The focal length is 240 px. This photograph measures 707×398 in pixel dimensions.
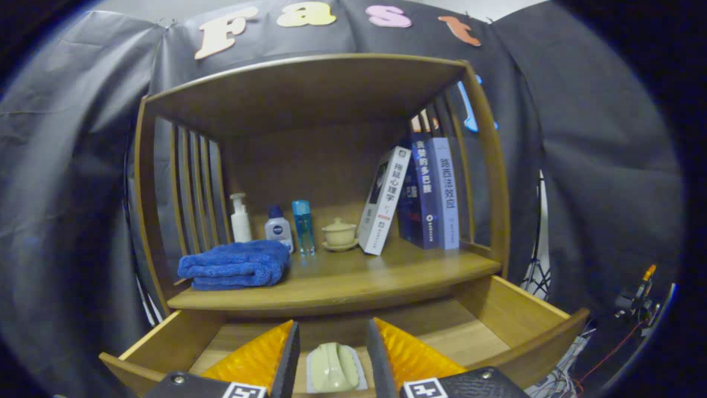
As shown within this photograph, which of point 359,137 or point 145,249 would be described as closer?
point 145,249

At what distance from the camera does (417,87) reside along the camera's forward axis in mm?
436

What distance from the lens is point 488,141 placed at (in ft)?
1.121

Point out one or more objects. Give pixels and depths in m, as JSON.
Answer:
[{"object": "countertop", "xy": [372, 271], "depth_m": 0.383}]

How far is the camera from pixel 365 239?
50.7cm

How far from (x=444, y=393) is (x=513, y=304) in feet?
1.003

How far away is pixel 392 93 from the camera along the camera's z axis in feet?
1.523

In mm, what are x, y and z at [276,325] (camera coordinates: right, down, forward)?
(-147, 275, 394)

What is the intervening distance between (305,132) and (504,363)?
69.2cm

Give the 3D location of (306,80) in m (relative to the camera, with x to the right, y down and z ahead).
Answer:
(-0.074, -0.236, 0.369)

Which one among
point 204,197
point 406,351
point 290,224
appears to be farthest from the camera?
point 290,224

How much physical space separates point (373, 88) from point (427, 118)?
0.172m

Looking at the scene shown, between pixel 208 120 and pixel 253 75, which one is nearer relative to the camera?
pixel 253 75

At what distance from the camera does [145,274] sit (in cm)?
54.6

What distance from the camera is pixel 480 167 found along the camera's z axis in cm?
77.2

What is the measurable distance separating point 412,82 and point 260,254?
44.7cm

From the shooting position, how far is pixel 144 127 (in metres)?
0.265

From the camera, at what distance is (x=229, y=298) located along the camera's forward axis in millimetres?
300
